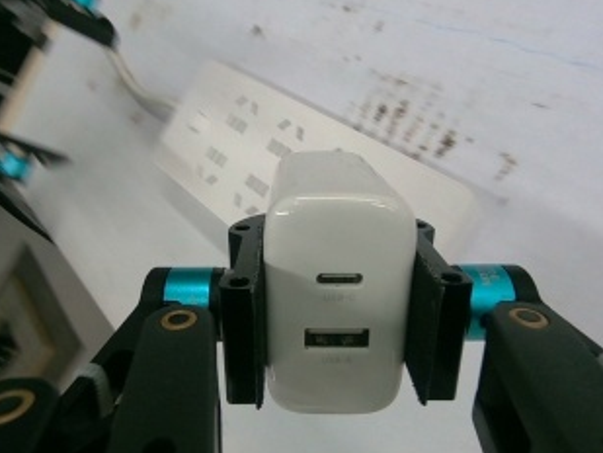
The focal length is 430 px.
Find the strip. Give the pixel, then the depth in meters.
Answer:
[231, 137], 0.272 meters

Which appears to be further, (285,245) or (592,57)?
(592,57)

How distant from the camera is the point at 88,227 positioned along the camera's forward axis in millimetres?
374

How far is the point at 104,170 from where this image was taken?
38.2 cm

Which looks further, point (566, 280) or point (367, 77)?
point (367, 77)

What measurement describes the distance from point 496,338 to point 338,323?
30mm

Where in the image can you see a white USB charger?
(338,245)

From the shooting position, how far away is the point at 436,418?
204 millimetres

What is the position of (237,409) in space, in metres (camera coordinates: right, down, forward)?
(-0.040, 0.112, 0.258)

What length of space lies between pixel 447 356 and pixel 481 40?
0.21m

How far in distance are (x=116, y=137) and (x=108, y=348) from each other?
35.9cm

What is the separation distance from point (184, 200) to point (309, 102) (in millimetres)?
119

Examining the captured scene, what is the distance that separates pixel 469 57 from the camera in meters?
0.24

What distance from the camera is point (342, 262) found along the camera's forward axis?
3.28 inches

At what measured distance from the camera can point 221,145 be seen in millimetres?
275

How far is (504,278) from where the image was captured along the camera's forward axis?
0.285 ft

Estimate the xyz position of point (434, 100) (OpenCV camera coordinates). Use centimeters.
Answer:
(7.5, -7.1, 24.2)

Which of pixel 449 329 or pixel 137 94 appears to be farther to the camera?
pixel 137 94

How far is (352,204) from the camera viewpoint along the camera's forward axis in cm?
8.0
